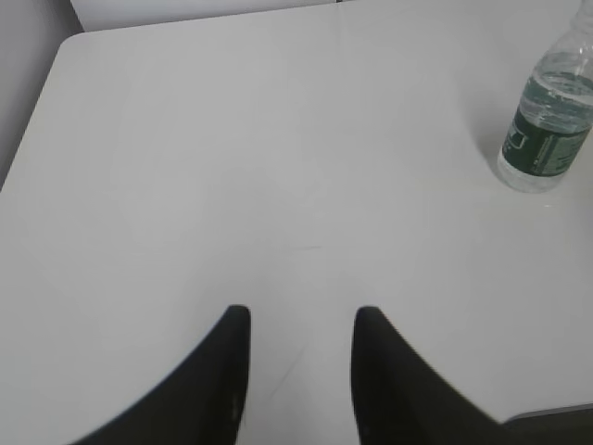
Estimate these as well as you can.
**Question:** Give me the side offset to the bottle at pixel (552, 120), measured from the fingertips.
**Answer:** 19.9 centimetres to the right.

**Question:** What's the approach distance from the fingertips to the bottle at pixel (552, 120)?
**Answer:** Approx. 27.0 centimetres.

